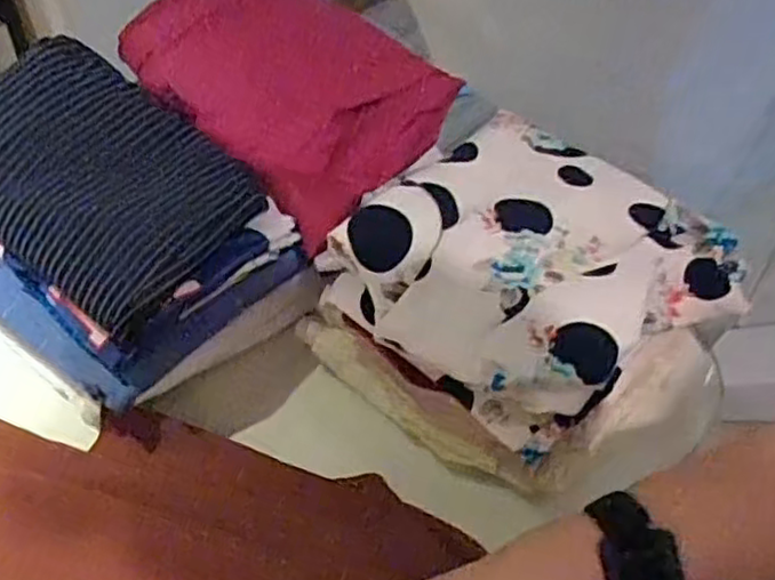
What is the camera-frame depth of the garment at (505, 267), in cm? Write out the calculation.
Opposite edges: (318, 257), (746, 310)
Physical size across the view ≈ 31.1 cm
Size in pixels = √((746 - 318)² + (310 - 257)²) = 431 px
Focal length ≈ 790 px
Depth = focal length · physical size / size in pixels = 790 · 31.1 / 431 = 57.0 cm
